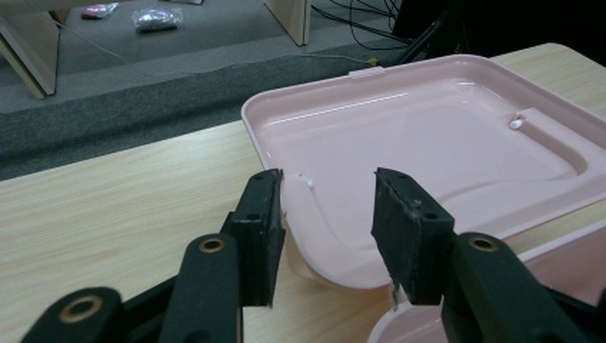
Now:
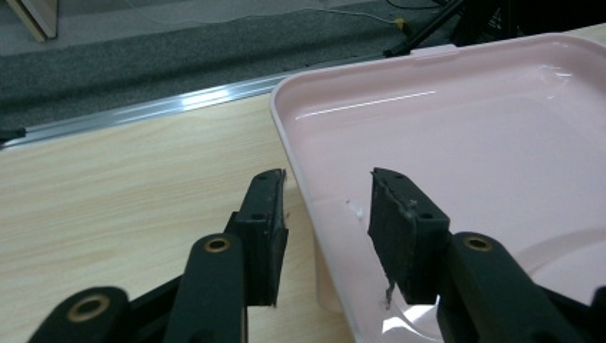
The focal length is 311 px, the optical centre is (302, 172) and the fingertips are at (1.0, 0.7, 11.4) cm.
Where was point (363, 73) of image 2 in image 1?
[314, 90]
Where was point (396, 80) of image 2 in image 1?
[341, 94]
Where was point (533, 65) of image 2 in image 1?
[446, 78]
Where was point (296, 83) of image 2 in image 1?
[261, 100]
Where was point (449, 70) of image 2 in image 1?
[382, 85]
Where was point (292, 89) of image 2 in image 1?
[258, 104]
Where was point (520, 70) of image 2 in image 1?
[437, 83]
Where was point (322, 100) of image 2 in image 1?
[284, 112]
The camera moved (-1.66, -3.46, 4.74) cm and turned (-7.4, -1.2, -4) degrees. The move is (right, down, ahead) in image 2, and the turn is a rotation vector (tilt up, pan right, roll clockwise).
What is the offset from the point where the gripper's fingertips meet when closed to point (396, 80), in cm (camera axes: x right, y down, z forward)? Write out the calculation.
Match in image 1: (341, 94)
Lens distortion: small
Without the rotation = (341, 94) rotated by (7.4, 1.2, 4) degrees = (356, 53)
Disparity in x = 356 - 396 = -40 px
Pixels from centre = 356 - 302 = 54 px
Depth = (focal length * move right - pixels from centre * move ahead) / disparity = (311 * (-1.66) - 54 * 4.74) / (-40) = (-516.26 - 255.96) / (-40) = -772.22 / (-40) = 19.3 cm
Right of the camera = (x - centre x) * depth / focal length = (396 - 302) * 19.3 / 311 = 5.8 cm
Down from the camera = (y - centre y) * depth / focal length = (80 - 172) * 19.3 / 311 = -5.7 cm
Offset = (right, down, depth) - fingertips = (5.8, -5.7, 19.3) - (1.0, 0.7, 11.4) = (4.8, -6.4, 7.9) cm
Between the fingers? no
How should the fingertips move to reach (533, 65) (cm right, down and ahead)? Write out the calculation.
Match in image 1: (446, 78)
Lens distortion: small
Without the rotation = (446, 78) rotated by (7.4, 1.2, 4) degrees = (469, 42)
Disparity in x = 469 - 533 = -64 px
Pixels from centre = 469 - 302 = 167 px
Depth = (focal length * move right - pixels from centre * move ahead) / disparity = (311 * (-1.66) - 167 * 4.74) / (-64) = (-516.26 - 791.58) / (-64) = -1307.84 / (-64) = 20.4 cm
Right of the camera: about 15.3 cm
Down from the camera: about -7.1 cm
Offset = (right, down, depth) - fingertips = (15.3, -7.1, 20.4) - (1.0, 0.7, 11.4) = (14.3, -7.8, 9.0) cm
Between the fingers? no
